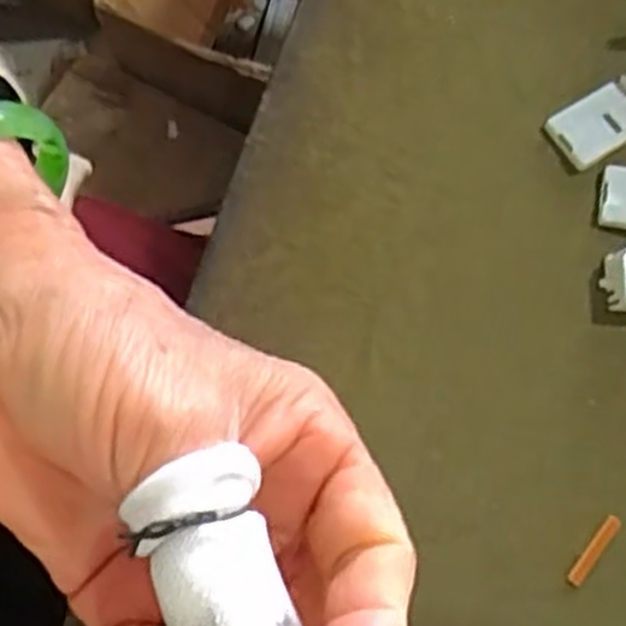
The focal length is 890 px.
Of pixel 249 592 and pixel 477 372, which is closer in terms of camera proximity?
pixel 249 592

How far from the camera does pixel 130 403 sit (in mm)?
180

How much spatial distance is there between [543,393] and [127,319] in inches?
5.15

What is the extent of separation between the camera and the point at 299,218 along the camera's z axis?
10.63 inches

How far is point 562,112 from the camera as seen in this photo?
0.282m

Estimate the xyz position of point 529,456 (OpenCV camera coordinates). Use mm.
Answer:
(61, 41, 261)

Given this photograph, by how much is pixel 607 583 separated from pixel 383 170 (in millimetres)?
132

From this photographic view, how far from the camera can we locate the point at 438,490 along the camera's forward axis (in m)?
0.259

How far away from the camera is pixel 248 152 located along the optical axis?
0.905 ft

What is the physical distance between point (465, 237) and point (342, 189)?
1.58 inches

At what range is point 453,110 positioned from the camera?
27.8cm

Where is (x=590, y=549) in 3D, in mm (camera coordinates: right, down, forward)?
(76, 65, 255)

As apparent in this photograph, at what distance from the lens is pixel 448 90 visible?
27.9 centimetres

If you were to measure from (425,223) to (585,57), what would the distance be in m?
0.081

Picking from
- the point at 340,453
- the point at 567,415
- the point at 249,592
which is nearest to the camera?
the point at 249,592

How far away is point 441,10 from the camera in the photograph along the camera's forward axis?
28.8cm

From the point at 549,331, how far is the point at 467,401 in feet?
0.109

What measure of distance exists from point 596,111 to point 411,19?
66 millimetres

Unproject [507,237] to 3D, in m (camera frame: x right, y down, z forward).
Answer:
(0.059, -0.023, 0.276)

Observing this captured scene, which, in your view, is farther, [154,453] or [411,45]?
[411,45]

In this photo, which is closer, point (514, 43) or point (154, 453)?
point (154, 453)

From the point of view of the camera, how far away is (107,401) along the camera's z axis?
7.09 inches

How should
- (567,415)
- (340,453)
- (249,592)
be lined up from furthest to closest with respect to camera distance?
(567,415), (340,453), (249,592)
